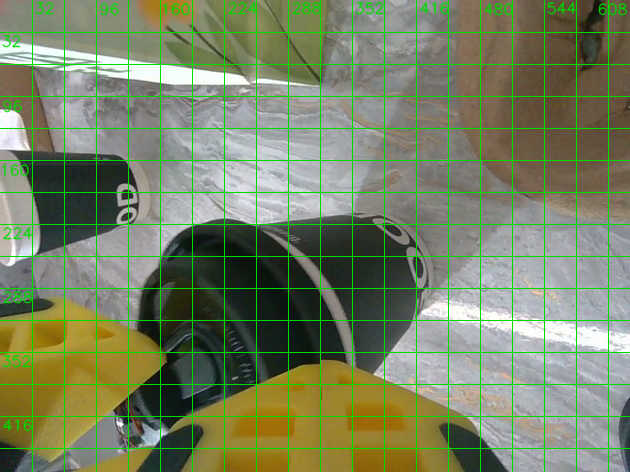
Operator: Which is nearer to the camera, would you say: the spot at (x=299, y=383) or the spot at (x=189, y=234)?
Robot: the spot at (x=299, y=383)
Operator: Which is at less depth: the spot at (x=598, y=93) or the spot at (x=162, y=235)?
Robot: the spot at (x=598, y=93)
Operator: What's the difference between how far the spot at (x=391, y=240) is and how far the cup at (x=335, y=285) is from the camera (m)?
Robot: 0.044m
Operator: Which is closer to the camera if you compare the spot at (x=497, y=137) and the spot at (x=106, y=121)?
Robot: the spot at (x=497, y=137)
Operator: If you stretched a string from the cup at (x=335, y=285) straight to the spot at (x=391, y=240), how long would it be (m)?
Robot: 0.053m
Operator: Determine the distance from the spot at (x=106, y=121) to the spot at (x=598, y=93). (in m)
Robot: 0.389m
